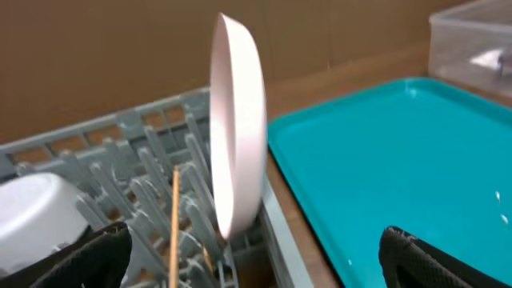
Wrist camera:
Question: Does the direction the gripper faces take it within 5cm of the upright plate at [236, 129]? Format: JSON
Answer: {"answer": true}

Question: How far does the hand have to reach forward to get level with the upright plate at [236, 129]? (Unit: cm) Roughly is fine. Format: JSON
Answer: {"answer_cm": 6}

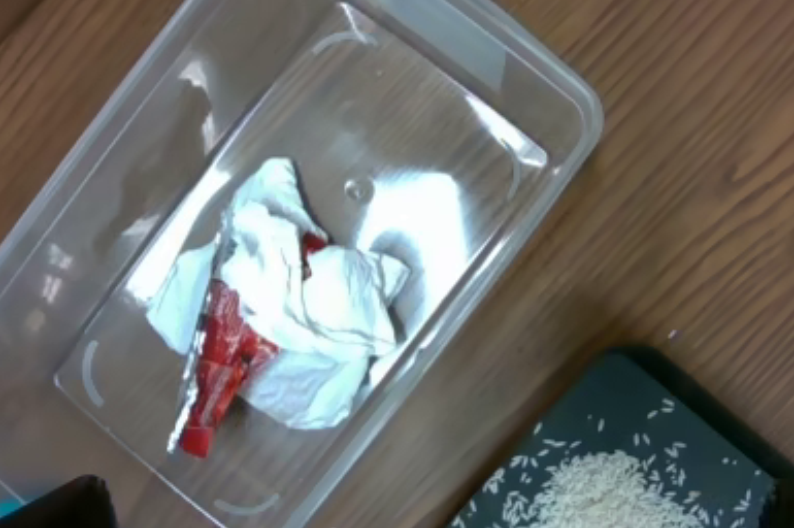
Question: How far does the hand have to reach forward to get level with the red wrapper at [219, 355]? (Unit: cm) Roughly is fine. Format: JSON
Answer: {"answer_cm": 23}

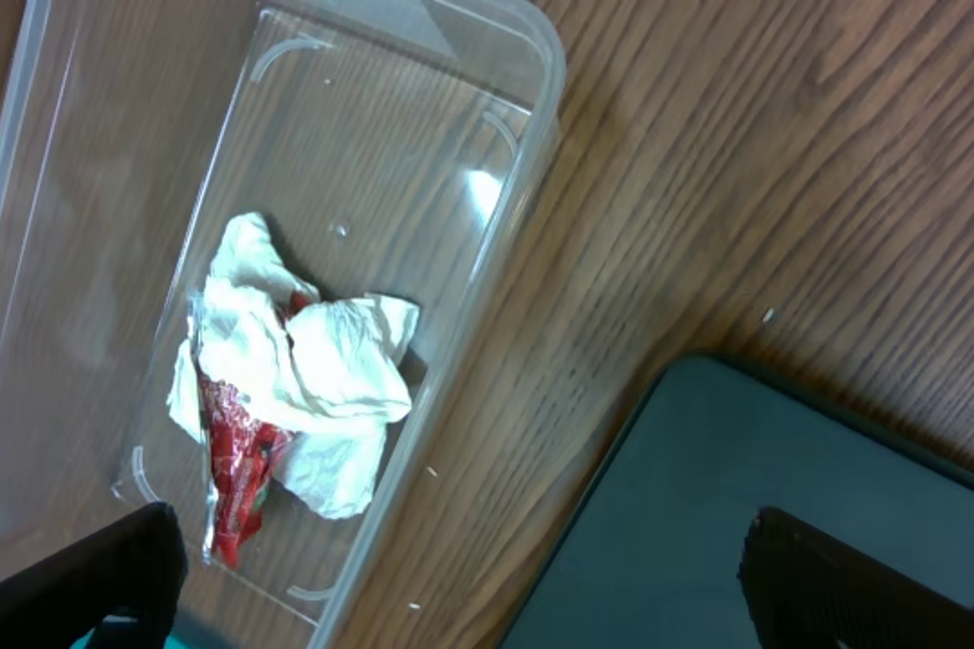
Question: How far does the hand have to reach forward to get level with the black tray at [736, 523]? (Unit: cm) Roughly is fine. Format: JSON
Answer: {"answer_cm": 12}

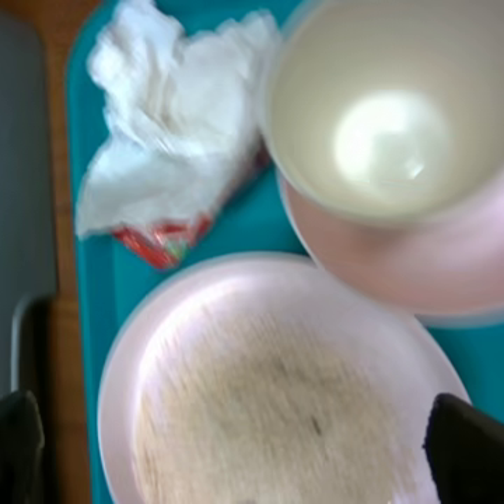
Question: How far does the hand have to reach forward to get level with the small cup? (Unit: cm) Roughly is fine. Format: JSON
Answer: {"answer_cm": 14}

